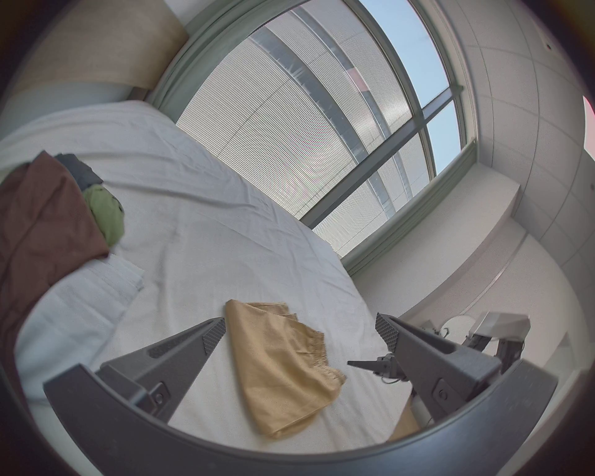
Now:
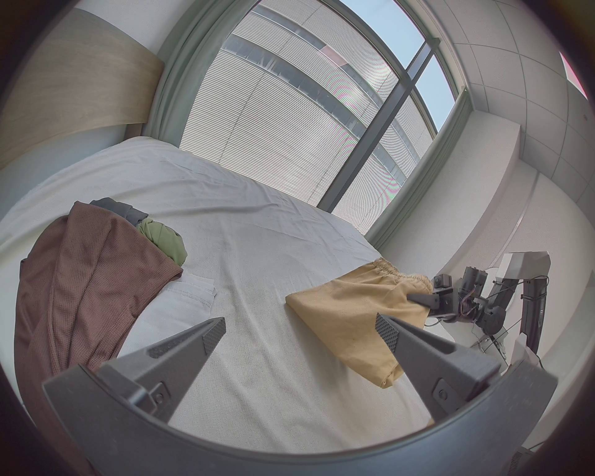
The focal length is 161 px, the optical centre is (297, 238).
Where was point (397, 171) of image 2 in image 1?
[389, 204]
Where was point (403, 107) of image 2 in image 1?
[409, 143]
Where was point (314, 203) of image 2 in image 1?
[299, 216]
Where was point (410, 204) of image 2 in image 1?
[393, 239]
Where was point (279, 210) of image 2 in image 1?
[255, 214]
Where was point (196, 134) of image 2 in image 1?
[197, 115]
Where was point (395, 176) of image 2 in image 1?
[386, 209]
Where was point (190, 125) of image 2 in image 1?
[194, 104]
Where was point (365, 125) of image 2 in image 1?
[369, 152]
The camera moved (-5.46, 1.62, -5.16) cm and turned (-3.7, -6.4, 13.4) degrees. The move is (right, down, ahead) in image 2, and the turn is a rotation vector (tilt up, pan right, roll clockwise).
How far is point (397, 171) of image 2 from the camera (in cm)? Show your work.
Match in image 1: (389, 204)
Lens distortion: too large to triangulate
Depth ≈ 158.5 cm
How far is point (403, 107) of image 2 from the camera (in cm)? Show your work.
Match in image 1: (409, 143)
Lens distortion: too large to triangulate
Depth ≈ 116.1 cm
